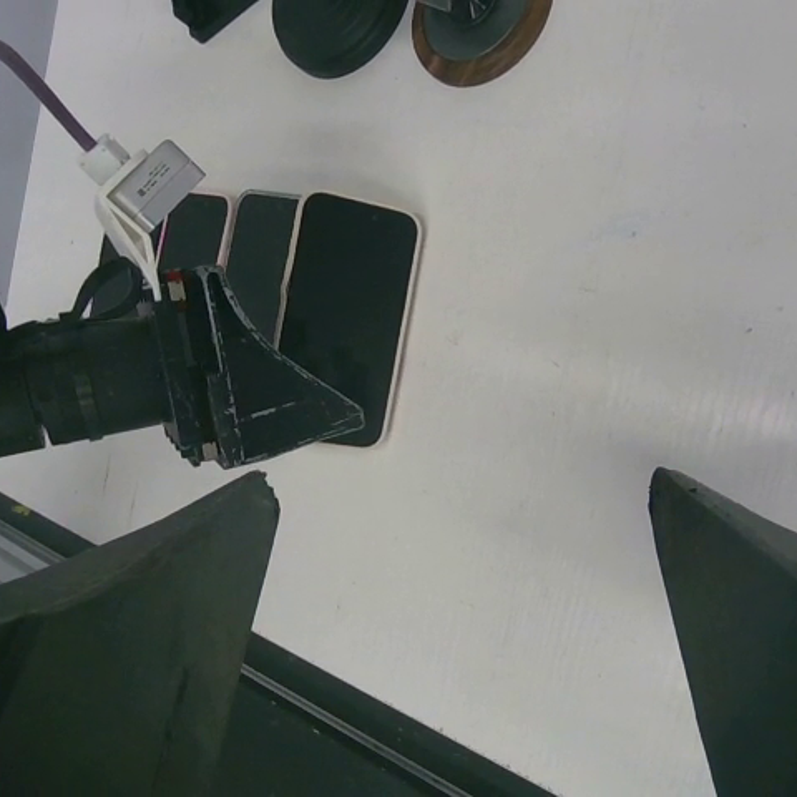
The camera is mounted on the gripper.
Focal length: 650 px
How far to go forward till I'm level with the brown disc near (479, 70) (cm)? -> 31.5
